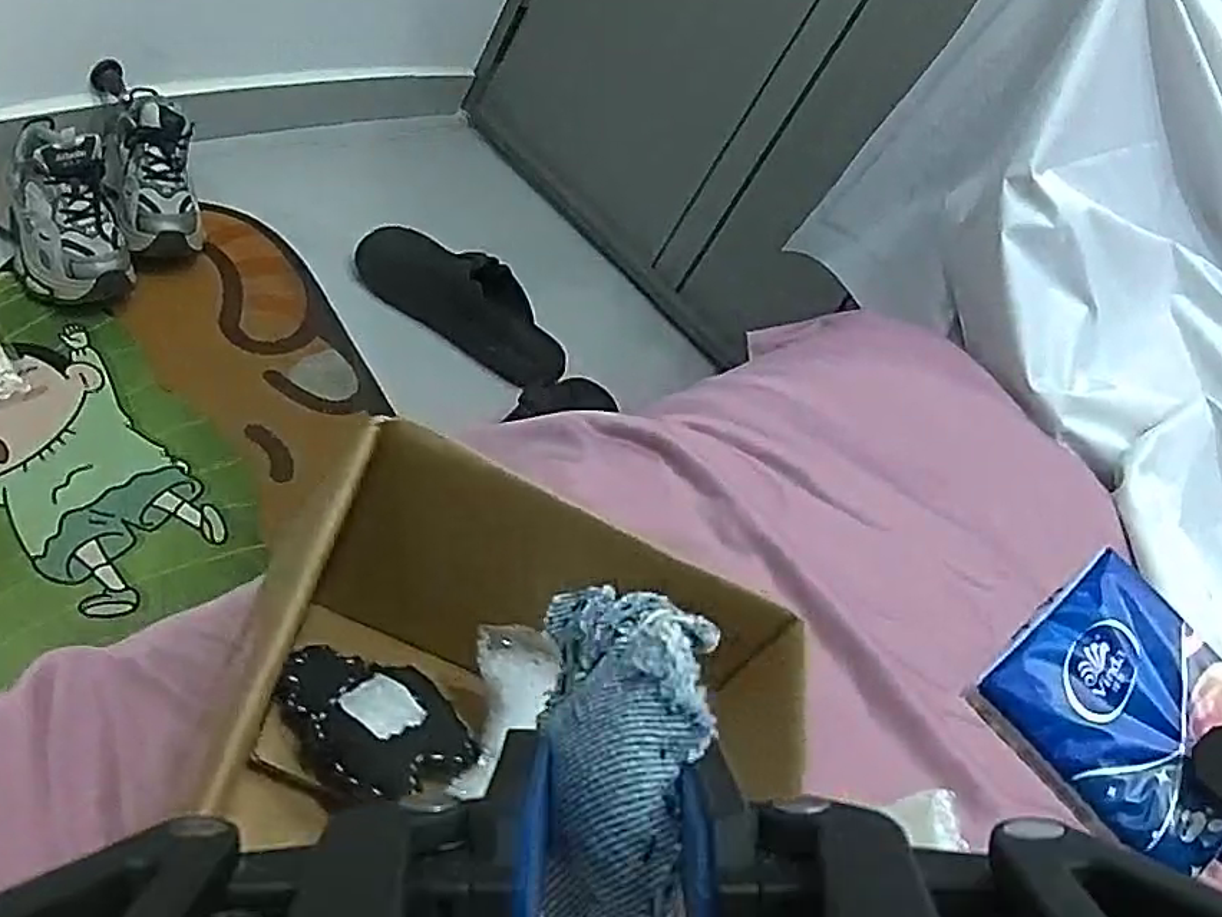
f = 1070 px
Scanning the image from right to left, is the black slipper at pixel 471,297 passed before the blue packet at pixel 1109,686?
no
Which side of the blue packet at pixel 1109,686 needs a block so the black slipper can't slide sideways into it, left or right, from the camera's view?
left
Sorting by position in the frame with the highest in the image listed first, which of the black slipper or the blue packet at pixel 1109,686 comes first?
the black slipper
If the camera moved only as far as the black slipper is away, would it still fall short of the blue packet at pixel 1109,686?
no
